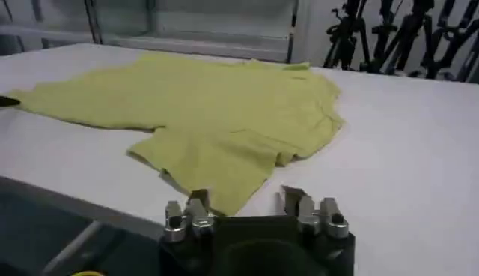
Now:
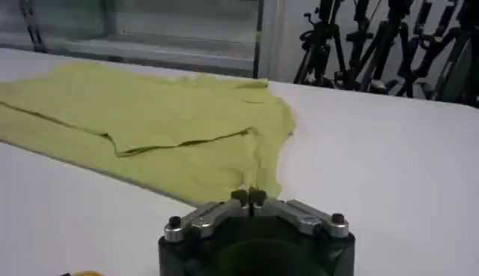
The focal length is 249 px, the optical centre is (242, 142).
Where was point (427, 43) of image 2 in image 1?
[451, 35]
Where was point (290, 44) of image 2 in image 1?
[316, 38]
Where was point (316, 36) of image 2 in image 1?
[343, 30]
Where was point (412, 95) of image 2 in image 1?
hidden
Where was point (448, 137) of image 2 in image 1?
[458, 105]
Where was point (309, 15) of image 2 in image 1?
[336, 11]
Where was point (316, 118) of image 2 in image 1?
[351, 92]
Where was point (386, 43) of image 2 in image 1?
[410, 36]
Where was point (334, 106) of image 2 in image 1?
[364, 84]
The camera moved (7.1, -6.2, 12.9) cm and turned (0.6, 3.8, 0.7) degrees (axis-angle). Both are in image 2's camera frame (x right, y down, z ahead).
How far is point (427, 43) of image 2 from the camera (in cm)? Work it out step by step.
Same point in image 1: (451, 35)
Lens distortion: small
With the camera's turn undone = (451, 35) rotated by (-0.6, -3.8, -0.7) degrees = (422, 41)
Shift in x = 422 − 427 = -5 px, too small to triangulate
Depth by eye ≈ 112.0 cm
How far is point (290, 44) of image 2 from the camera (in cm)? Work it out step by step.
Same point in image 1: (316, 38)
Lens distortion: small
With the camera's turn undone = (316, 38) rotated by (-0.6, -3.8, -0.7) degrees = (297, 42)
Shift in x = 297 − 290 = 7 px, too small to triangulate
Depth by eye ≈ 138.6 cm
